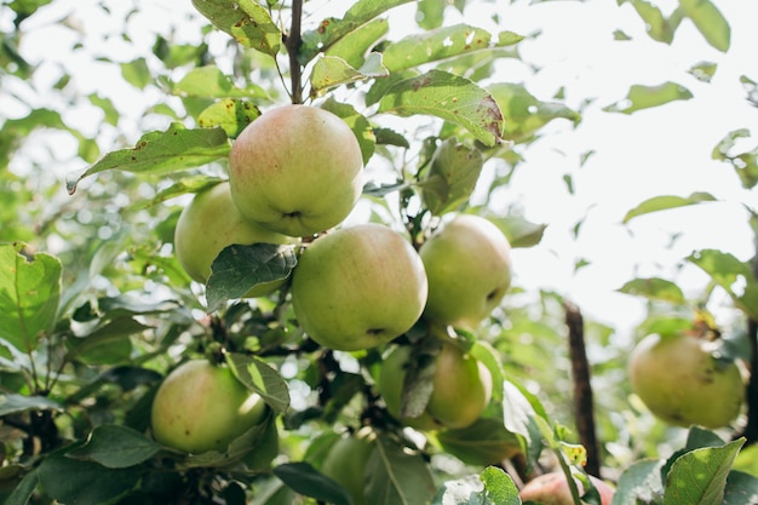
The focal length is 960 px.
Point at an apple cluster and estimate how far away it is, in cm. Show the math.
Location: (339, 275)
Edges: (194, 198), (489, 372)
Size in pixels = √((489 − 194)² + (372 − 198)²) = 342 px
Real size ≈ 19.9 cm
Depth = focal length × real size ÷ size in pixels = 960 × 19.9 ÷ 342 = 55.9 cm
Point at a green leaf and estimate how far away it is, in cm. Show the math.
Location: (162, 153)
Edges: (68, 177), (228, 138)
Size in pixels = √((228 − 68)² + (177 − 138)²) = 165 px
Real size ≈ 9.1 cm
Depth = focal length × real size ÷ size in pixels = 960 × 9.1 ÷ 165 = 52.9 cm
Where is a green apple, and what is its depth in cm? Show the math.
Location: (296, 170)
Edges: (229, 177), (362, 162)
Size in pixels = √((362 − 229)² + (177 − 162)²) = 134 px
Real size ≈ 7.0 cm
Depth = focal length × real size ÷ size in pixels = 960 × 7.0 ÷ 134 = 50.1 cm
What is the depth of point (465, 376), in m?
0.621
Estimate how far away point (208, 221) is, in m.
0.552
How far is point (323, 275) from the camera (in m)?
0.548
